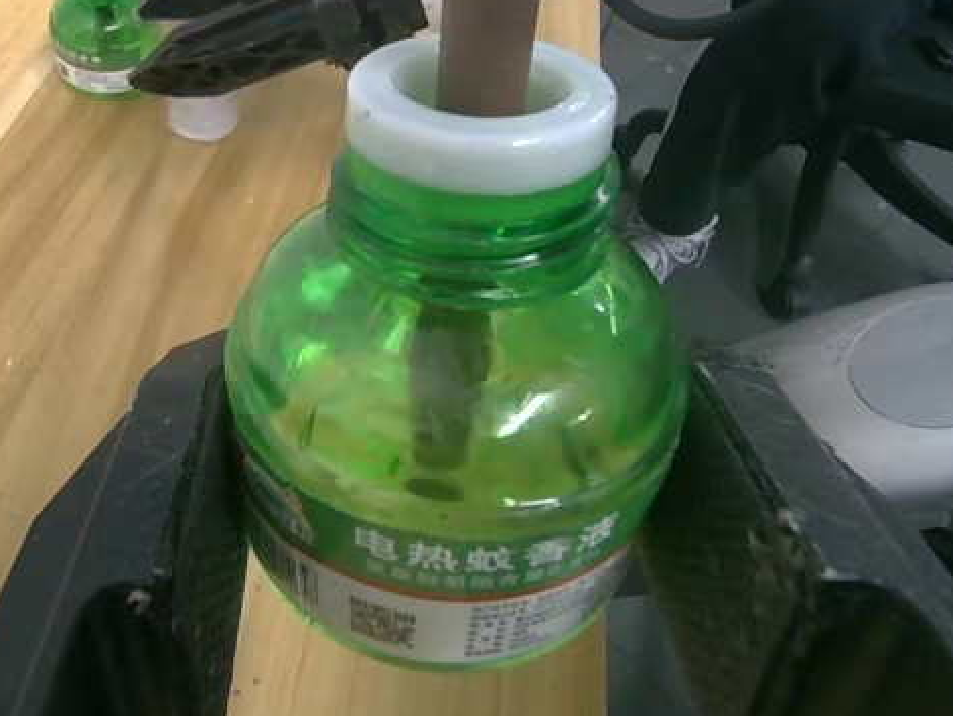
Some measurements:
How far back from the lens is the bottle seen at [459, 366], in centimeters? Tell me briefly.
From the lens, the bottle seen at [459, 366] is about 6.4 cm away.
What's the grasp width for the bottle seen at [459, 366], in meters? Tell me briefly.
The true width of the bottle seen at [459, 366] is 0.040 m.
